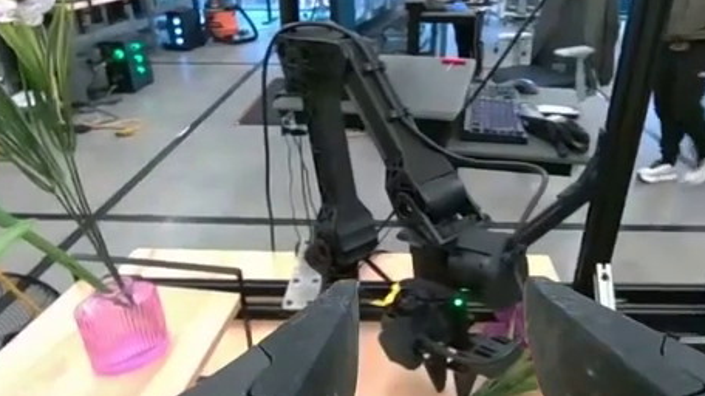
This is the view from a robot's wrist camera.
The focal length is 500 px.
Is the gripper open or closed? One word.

Open

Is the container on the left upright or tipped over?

It is standing upright.

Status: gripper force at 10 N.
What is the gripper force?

The gripper force is 10 N.

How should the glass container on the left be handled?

Gently, keeping it upright

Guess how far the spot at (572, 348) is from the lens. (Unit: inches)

3.1

